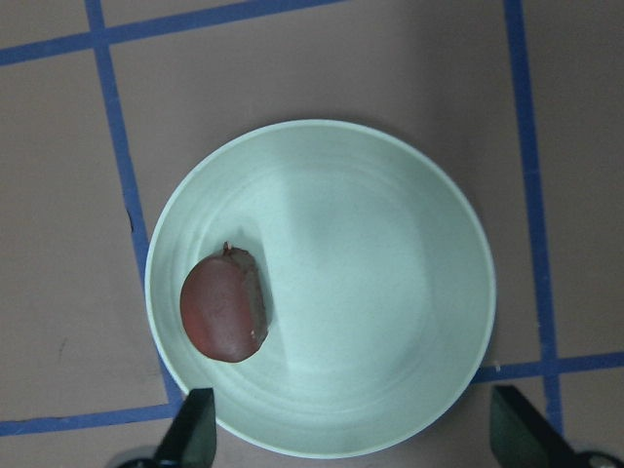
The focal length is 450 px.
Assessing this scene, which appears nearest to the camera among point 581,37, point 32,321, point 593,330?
point 581,37

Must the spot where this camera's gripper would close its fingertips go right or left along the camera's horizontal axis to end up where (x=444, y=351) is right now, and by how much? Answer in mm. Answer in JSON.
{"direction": "right", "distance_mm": 65}

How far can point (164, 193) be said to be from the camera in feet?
0.921

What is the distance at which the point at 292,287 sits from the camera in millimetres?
280

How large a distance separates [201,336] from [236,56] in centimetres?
16.3

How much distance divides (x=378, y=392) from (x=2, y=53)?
1.029 feet

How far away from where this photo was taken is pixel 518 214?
26.8 cm

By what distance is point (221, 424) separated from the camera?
10.70 inches

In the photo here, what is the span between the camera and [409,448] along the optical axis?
29.4 centimetres

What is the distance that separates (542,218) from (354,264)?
115 millimetres

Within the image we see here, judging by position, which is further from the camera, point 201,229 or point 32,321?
point 32,321

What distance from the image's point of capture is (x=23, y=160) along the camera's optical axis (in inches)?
11.17

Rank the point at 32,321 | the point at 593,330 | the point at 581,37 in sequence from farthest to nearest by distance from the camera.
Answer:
the point at 32,321 → the point at 593,330 → the point at 581,37

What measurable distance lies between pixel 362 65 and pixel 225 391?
0.215 meters

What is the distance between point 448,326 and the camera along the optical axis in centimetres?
26.9

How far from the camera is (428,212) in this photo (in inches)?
10.33

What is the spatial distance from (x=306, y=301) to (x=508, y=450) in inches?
6.42

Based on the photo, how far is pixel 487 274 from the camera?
0.817 feet

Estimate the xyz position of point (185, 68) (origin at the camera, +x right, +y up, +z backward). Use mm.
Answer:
(-78, 98, -269)

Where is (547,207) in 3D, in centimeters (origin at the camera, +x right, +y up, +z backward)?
(13.7, 1.5, -26.6)

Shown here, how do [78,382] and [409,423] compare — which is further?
[78,382]

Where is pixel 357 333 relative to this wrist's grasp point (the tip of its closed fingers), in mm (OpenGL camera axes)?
(14, -4, -121)

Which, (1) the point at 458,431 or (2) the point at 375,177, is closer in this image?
(2) the point at 375,177

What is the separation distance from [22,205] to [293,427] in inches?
8.78

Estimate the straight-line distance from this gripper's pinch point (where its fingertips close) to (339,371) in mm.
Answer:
129

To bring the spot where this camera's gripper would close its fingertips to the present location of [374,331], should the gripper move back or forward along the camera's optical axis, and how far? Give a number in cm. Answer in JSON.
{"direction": "forward", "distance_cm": 12.0}

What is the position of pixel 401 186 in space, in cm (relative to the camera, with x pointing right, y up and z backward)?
(5.0, 2.7, -26.4)
